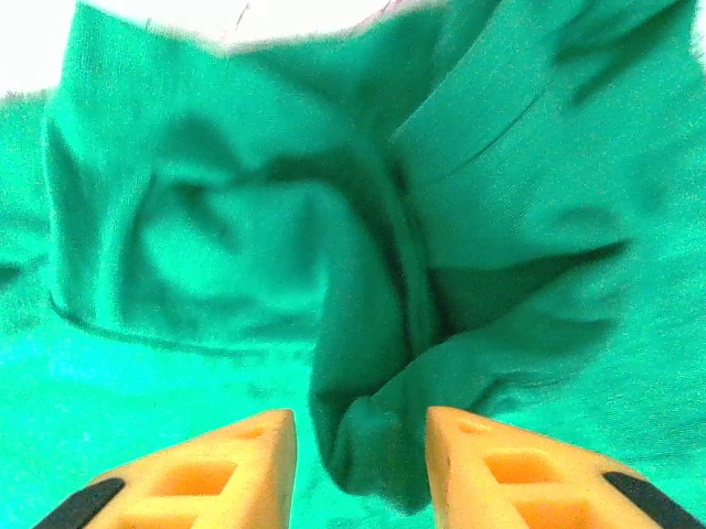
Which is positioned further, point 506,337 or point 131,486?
point 506,337

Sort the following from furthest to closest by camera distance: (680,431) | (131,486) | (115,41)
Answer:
1. (680,431)
2. (115,41)
3. (131,486)

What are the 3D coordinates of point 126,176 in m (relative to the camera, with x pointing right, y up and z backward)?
(-0.072, 0.027, -0.133)

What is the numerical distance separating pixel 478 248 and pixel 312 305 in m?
0.056

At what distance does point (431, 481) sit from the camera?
0.090 meters

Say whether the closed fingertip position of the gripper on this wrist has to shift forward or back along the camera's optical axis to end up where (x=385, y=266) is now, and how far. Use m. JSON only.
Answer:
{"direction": "forward", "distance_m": 0.043}

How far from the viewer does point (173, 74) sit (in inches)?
5.18

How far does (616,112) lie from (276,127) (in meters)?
0.105

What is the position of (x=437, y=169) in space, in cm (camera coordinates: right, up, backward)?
(2.6, 3.0, -13.6)

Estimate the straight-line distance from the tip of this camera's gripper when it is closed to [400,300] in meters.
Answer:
0.052

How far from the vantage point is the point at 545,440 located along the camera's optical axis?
7.3 centimetres

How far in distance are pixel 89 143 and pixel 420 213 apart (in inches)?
4.15

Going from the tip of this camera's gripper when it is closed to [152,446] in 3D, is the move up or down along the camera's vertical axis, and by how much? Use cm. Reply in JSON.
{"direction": "down", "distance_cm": 3.6}

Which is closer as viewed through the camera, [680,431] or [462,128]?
[462,128]

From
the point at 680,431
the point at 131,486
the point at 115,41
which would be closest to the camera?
the point at 131,486

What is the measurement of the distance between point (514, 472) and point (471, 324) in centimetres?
7.0

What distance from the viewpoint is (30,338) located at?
6.03 inches

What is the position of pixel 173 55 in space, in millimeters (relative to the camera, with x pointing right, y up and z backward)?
(-56, 64, -131)

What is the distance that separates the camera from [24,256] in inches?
5.96

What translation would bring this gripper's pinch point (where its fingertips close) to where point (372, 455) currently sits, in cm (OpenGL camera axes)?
(0.3, -1.4, -1.7)

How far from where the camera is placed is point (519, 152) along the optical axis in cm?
13.1

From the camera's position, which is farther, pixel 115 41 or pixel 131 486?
pixel 115 41

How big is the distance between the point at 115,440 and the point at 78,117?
0.121 m

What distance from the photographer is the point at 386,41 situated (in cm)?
13.8

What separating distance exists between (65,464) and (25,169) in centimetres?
11.5

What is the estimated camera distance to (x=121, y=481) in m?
0.064

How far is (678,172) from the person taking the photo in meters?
0.134
